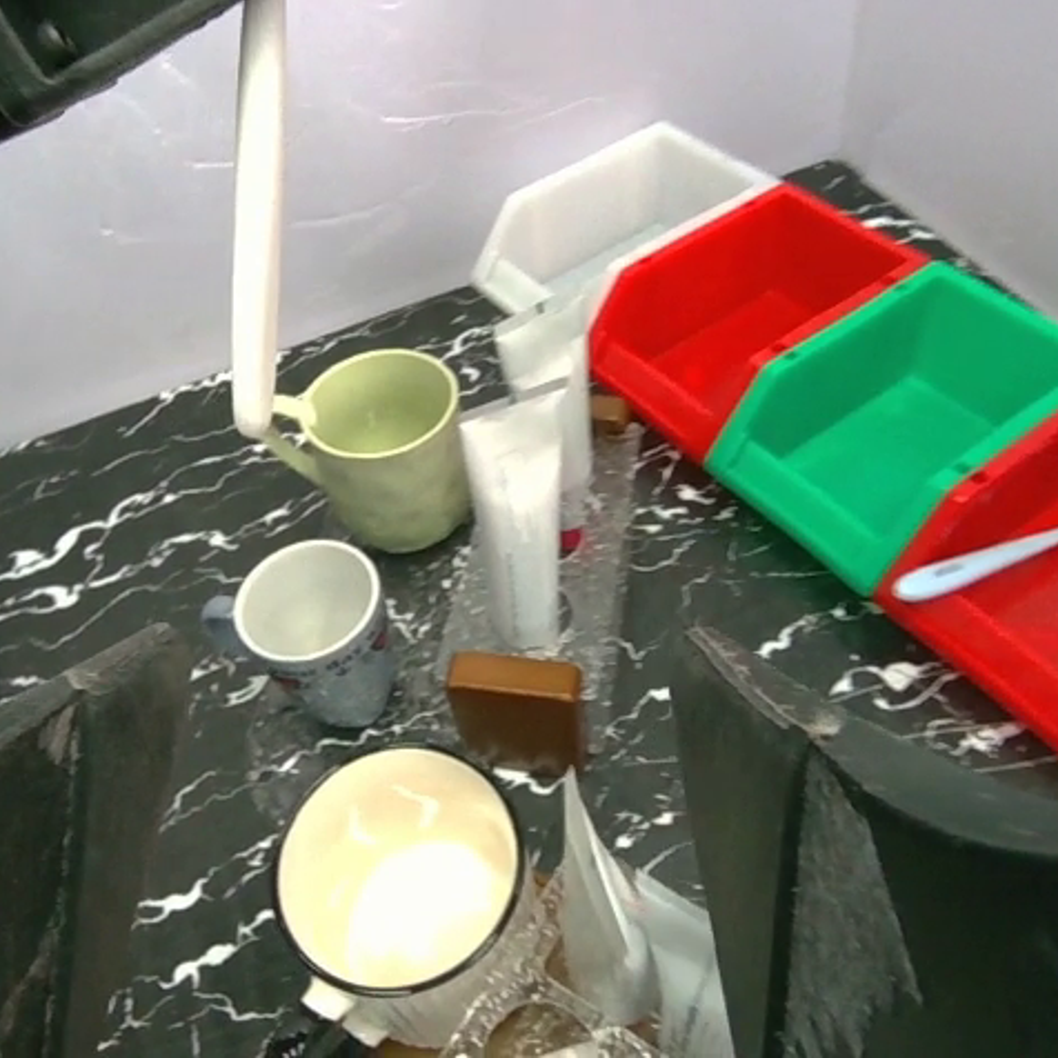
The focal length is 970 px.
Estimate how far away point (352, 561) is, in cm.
46.2
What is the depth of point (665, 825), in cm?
45.2
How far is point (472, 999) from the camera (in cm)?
31.3
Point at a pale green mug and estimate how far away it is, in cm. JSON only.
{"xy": [378, 412], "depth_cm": 57.3}
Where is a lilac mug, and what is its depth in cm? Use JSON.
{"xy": [298, 619], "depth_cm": 47.0}
